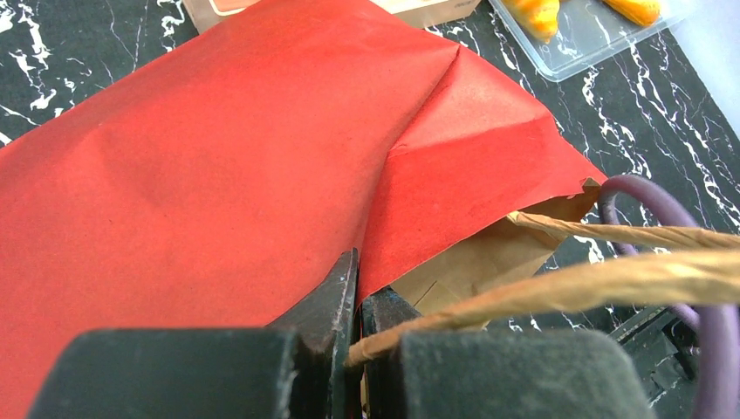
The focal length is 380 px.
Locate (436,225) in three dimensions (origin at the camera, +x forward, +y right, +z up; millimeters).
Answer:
(122, 24, -4)

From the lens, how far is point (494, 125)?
152 mm

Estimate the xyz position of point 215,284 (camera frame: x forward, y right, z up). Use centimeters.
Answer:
(17.7, -6.9, -3.3)

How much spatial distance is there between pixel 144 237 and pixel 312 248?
0.09 meters

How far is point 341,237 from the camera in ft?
0.56

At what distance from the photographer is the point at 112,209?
0.651 feet

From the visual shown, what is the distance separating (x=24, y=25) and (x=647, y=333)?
69.2cm

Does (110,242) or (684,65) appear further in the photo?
(684,65)

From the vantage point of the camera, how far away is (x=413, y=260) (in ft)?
0.38

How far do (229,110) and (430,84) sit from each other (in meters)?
0.10

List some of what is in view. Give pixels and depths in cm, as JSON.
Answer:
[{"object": "paper bag", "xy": [218, 175], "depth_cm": 19.0}]

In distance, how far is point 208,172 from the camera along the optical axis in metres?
0.19

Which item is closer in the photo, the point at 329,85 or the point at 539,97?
the point at 329,85

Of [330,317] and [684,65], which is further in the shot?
[684,65]

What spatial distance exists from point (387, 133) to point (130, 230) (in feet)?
0.46

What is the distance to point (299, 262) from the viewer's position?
0.17 metres

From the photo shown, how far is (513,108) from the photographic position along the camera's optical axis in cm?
15.6

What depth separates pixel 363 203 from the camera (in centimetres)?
17.3
